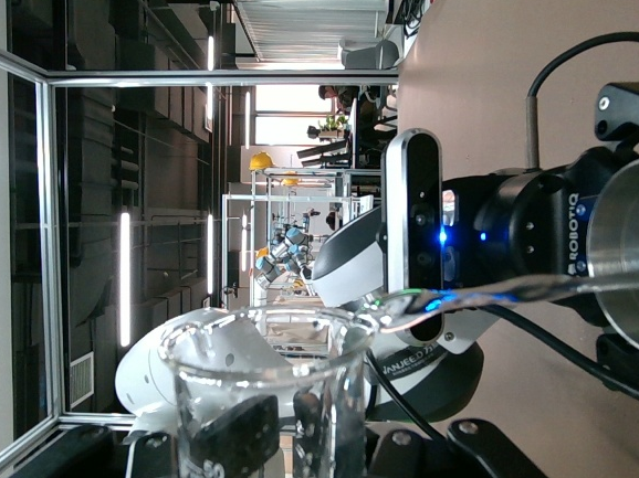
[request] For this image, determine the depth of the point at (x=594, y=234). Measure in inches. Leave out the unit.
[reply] 5.6
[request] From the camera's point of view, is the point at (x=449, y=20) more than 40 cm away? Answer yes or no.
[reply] Yes.
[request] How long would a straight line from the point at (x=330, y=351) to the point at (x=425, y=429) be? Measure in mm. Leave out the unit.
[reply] 161
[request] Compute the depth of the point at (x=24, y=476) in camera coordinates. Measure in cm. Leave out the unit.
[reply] 8.6
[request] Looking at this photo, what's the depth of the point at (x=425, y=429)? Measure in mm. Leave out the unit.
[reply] 261
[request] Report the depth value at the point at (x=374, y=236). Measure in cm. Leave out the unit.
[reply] 27.3
